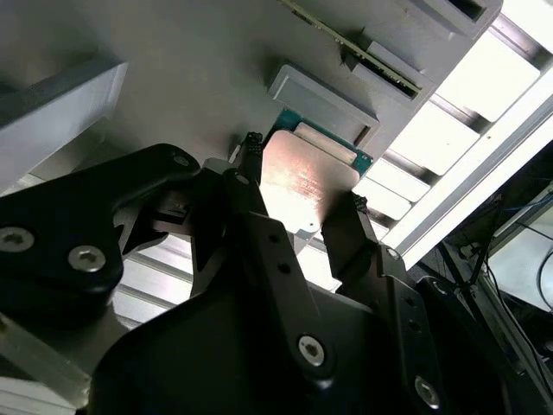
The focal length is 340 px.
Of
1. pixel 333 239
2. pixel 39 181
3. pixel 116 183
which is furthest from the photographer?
pixel 39 181

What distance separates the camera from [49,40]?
166 millimetres

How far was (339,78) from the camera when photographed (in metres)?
0.17

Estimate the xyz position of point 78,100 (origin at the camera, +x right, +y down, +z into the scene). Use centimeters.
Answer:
(-8.2, -4.4, 14.1)

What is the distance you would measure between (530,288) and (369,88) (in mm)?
1459

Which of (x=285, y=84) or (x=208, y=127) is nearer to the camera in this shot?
(x=285, y=84)

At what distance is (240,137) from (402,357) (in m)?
0.15

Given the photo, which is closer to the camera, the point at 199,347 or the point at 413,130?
the point at 199,347

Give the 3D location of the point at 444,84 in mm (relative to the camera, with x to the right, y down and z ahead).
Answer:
(88, -63, 177)

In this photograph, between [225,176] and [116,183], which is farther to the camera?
[225,176]

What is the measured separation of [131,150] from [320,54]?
0.12 metres

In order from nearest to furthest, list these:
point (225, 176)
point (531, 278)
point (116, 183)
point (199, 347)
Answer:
point (199, 347) → point (116, 183) → point (225, 176) → point (531, 278)

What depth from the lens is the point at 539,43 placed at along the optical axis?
0.17 m

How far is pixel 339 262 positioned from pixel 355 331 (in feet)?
0.19

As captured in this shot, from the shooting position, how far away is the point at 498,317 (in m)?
1.05

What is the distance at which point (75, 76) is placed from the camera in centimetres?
14.2

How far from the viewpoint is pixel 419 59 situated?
0.537 ft

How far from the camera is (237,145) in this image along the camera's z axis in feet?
0.61

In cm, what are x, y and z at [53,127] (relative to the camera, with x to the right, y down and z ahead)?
(-8.5, -3.0, 13.1)

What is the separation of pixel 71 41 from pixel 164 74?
0.05m

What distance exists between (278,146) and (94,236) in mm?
82

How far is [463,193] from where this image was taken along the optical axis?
21.5cm

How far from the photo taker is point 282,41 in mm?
162
